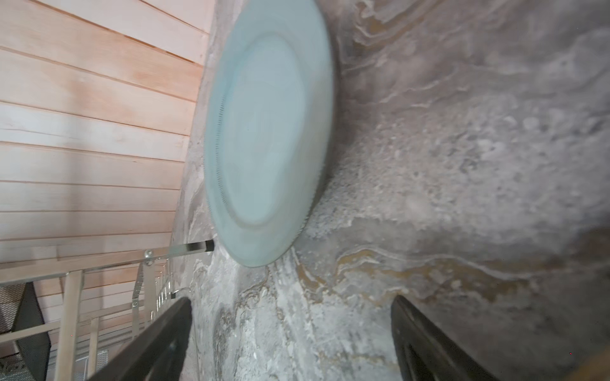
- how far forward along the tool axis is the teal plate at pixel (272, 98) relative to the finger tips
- 0.144 m.
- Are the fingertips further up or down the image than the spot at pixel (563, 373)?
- Up.
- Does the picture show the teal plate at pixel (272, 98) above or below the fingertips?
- Above.
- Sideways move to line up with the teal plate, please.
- Left 0.014 m.
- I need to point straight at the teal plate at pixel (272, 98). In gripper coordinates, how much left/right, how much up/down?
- Left 0.014 m; up 0.068 m.
